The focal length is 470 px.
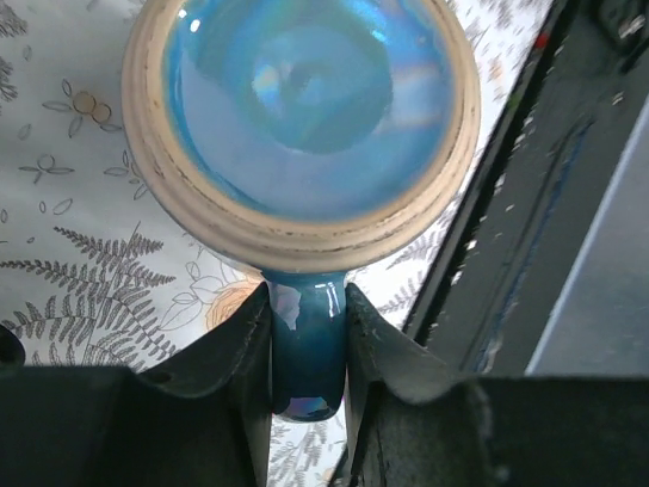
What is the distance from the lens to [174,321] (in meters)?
0.246

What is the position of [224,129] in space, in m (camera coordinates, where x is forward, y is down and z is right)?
(0.092, -0.023, -0.020)

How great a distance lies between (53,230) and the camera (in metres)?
0.210

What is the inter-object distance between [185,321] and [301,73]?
0.611ft

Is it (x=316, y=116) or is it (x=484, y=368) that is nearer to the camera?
(x=316, y=116)

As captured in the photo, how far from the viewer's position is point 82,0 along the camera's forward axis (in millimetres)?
197

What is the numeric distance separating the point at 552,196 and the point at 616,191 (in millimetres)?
83

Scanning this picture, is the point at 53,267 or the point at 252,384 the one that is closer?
the point at 252,384

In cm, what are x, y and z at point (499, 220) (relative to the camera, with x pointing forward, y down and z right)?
(34.6, -1.7, 12.9)

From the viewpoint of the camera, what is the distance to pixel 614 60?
14.46 inches

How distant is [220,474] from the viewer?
0.062 m

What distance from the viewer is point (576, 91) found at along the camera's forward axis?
356mm

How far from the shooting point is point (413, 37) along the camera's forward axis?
98mm

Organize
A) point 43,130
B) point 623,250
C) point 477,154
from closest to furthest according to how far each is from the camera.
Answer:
point 43,130 < point 477,154 < point 623,250

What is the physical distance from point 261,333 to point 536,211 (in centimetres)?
32.0

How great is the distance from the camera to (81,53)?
0.201 metres

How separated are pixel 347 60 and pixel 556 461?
84mm

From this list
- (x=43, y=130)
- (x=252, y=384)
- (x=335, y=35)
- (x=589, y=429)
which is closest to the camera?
(x=589, y=429)

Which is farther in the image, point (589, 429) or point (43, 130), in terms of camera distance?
point (43, 130)

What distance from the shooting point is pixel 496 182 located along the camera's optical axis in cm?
33.8

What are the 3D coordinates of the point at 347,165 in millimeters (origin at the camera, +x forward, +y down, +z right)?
(94, -16, 5)

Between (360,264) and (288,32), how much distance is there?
0.050m

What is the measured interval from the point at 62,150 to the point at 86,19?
0.059 m
